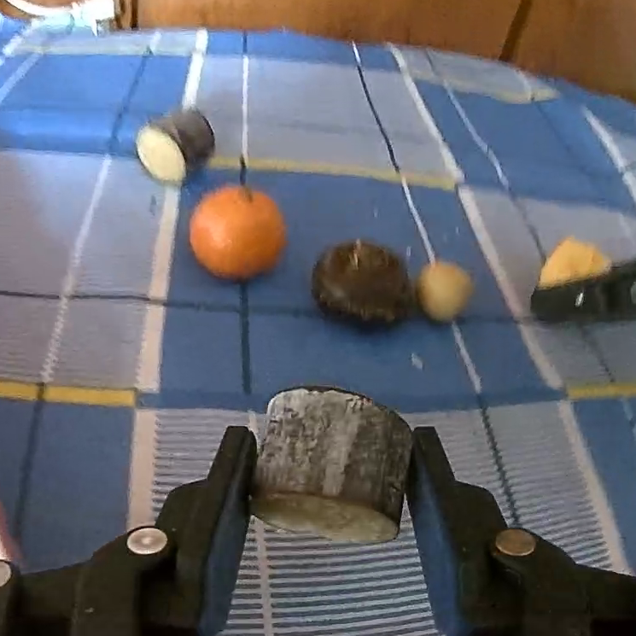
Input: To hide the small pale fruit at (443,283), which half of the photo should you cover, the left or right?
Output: right
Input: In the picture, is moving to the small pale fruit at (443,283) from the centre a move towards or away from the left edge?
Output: away from
